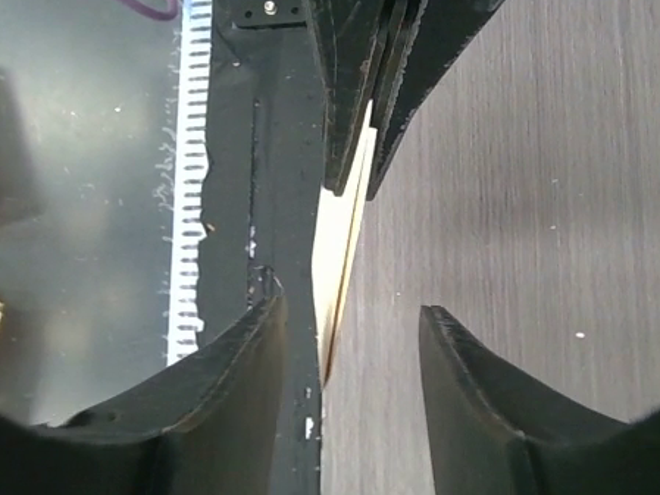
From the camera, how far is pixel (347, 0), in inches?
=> 4.4 inches or so.
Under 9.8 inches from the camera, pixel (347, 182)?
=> yes
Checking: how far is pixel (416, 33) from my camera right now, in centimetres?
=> I'd say 11.8 centimetres.
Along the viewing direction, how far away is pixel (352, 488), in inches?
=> 16.9 inches, roughly.
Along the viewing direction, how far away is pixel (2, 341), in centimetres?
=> Roughly 50.8 centimetres from the viewpoint.
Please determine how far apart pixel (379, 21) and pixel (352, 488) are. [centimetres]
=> Just about 38.7 centimetres.
